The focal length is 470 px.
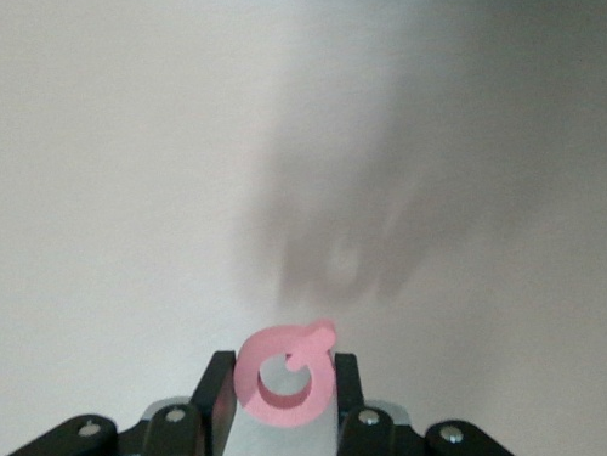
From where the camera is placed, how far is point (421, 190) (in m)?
0.185

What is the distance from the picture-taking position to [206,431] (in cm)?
12.5

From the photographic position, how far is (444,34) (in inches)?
6.93

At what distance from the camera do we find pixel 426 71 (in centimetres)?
17.8

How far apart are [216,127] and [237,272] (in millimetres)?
60

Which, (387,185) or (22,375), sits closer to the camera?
(387,185)

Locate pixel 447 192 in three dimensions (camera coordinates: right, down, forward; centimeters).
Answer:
(5.7, -1.4, 18.4)

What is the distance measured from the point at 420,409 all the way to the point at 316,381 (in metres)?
0.075

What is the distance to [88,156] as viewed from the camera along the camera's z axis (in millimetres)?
197

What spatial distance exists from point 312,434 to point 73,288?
0.399ft

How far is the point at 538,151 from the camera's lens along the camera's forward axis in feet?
0.586

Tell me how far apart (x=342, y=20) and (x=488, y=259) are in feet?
0.361

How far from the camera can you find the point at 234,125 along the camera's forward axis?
0.189 metres

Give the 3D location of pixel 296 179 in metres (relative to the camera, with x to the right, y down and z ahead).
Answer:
(-0.003, -0.020, 0.189)

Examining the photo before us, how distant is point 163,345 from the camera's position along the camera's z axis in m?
0.206
